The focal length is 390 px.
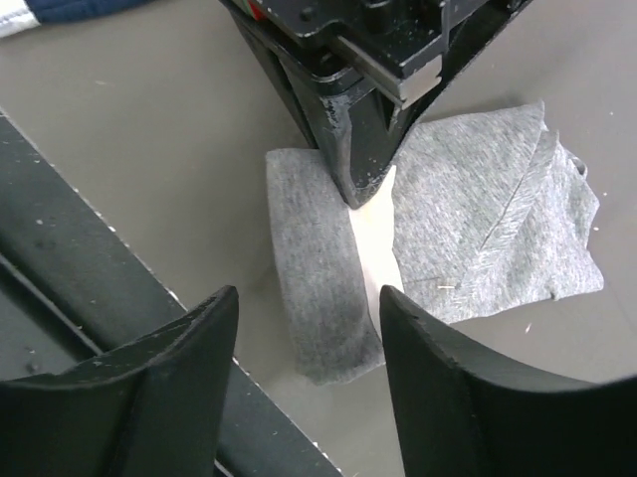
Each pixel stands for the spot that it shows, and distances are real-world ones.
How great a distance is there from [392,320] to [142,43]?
0.139 m

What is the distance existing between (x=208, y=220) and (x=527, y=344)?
0.182 meters

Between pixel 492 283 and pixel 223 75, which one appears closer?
pixel 223 75

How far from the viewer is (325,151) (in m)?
0.121

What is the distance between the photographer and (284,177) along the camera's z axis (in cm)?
15.6

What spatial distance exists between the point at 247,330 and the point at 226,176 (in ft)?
0.216

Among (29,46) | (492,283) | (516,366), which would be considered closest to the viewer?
(516,366)

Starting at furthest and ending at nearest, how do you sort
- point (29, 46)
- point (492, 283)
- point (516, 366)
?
1. point (492, 283)
2. point (29, 46)
3. point (516, 366)

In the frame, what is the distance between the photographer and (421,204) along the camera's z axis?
0.175 meters

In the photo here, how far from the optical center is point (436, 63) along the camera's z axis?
6.9cm

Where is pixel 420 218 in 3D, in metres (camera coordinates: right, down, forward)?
(0.045, -0.011, 0.174)

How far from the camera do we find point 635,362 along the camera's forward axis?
9.53 inches

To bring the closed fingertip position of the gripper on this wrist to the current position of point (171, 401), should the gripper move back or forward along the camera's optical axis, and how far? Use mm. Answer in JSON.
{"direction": "back", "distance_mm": 71}

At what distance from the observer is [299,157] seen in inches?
6.17

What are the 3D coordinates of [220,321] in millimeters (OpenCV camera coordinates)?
(-29, 24, 117)

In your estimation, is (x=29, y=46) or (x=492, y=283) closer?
(x=29, y=46)

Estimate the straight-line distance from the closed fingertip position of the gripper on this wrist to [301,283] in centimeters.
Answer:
0.6

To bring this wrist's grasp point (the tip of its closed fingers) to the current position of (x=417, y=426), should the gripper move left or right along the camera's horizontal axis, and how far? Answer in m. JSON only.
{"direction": "right", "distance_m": 0.028}

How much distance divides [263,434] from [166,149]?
0.130 meters

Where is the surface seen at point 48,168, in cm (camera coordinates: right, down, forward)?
(-10.0, -2.7, 14.2)

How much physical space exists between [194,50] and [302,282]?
10.2cm

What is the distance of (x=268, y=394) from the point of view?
17.2cm

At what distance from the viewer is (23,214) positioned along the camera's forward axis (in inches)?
5.60

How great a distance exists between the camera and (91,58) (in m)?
0.143

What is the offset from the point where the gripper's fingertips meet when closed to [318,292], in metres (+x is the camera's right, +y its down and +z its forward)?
(0.004, 0.000, 0.005)

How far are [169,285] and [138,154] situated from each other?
5.3cm

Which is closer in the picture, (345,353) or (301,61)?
(301,61)
